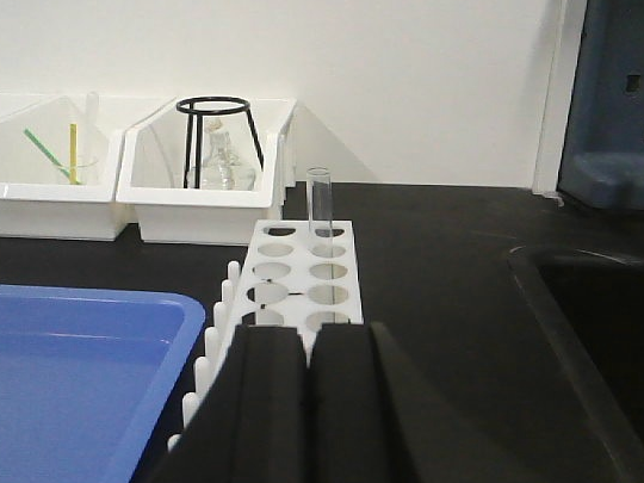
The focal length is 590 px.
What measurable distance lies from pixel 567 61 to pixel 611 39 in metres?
0.050

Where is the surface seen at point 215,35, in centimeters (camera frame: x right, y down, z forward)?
(-13.4, -25.9, 72.5)

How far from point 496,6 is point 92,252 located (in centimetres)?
53.5

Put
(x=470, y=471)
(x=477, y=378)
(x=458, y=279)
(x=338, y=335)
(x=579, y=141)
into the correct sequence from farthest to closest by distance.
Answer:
(x=579, y=141) > (x=458, y=279) > (x=477, y=378) > (x=338, y=335) > (x=470, y=471)

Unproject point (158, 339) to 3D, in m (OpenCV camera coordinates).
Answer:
(-0.122, 0.073, 0.442)

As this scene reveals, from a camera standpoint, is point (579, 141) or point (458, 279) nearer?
point (458, 279)

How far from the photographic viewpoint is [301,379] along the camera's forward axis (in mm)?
95

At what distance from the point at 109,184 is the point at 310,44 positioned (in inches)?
12.22

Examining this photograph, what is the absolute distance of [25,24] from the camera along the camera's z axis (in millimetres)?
732

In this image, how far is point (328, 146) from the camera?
2.546ft

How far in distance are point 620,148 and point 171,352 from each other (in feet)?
1.970

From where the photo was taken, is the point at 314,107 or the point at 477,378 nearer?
the point at 477,378

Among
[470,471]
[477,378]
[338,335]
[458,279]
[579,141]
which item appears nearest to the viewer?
[470,471]

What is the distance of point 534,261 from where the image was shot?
1.918 feet

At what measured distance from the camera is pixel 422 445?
0.255 ft

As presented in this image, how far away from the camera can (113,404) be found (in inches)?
15.09

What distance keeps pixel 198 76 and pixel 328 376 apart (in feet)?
2.329

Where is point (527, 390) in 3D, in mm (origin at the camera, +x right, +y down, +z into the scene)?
(137, 100, 408)

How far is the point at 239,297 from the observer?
1.056 feet

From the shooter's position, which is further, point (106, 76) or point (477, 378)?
point (106, 76)

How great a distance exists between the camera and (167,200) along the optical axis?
22.23 inches

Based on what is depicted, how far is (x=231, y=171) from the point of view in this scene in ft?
2.184

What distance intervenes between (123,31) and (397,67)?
0.348m
